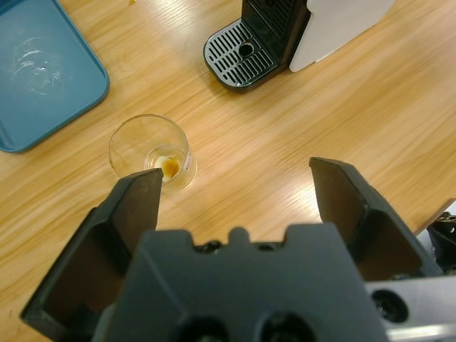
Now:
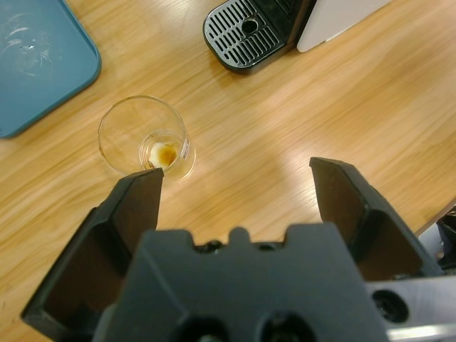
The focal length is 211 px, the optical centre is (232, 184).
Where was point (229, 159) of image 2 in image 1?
[228, 171]
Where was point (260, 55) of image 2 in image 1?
[256, 75]
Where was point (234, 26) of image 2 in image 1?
[232, 49]
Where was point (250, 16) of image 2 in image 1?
[246, 41]
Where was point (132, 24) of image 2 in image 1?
[139, 48]
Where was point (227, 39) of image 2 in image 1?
[225, 61]
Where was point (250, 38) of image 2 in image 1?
[246, 60]
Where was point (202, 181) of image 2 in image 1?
[203, 191]
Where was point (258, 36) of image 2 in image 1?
[254, 58]
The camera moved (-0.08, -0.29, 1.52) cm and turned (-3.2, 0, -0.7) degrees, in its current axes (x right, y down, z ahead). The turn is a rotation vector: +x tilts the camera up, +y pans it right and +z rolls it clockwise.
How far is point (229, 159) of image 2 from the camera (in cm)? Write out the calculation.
Same point in image 1: (228, 171)
Lens distortion: small
With the camera's turn undone = (228, 171) rotated by (3.2, 0, 0.7) degrees = (228, 159)
Disparity in x = 228 - 229 = -1 px, too small to triangulate
Depth ≈ 25.9 cm
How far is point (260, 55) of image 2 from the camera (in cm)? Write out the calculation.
Same point in image 1: (256, 75)
Lens distortion: small
With the camera's turn undone = (256, 75) rotated by (3.2, 0, 0.7) degrees = (258, 60)
Disparity in y = 60 - 55 = 5 px, too small to triangulate
Depth ≈ 24.5 cm
